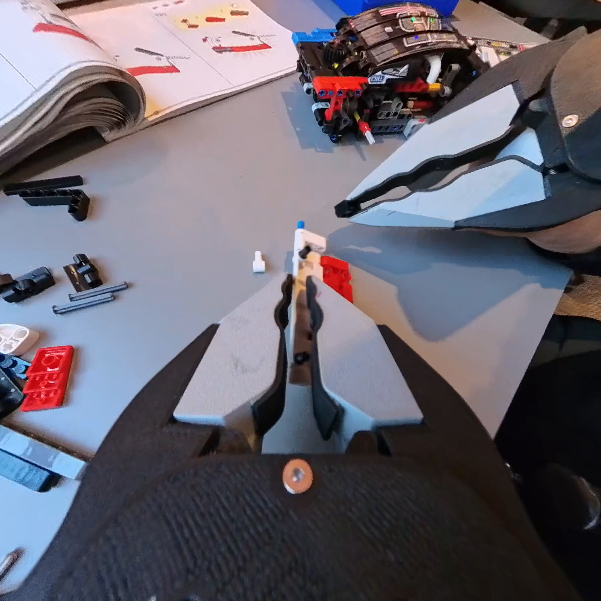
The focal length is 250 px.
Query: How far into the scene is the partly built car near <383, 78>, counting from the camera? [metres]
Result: 0.207
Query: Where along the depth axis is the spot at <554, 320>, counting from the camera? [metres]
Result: 0.290
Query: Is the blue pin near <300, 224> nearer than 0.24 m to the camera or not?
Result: yes
